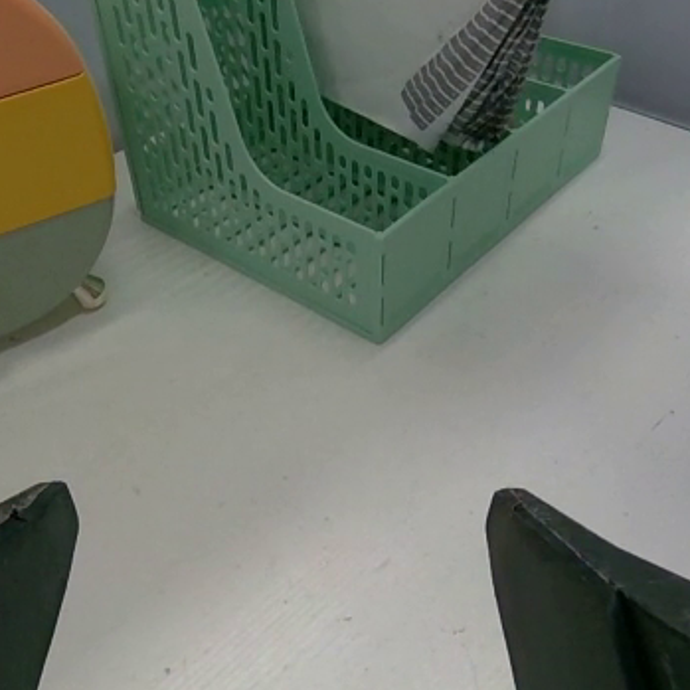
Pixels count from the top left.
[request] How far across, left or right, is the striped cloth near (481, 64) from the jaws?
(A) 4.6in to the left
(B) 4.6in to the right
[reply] (B)
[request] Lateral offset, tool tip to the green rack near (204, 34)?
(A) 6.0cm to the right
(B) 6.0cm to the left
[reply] (B)
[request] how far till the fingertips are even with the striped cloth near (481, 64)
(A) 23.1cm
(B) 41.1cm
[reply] (B)
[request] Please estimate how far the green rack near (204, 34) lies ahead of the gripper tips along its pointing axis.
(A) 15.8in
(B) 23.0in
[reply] (A)
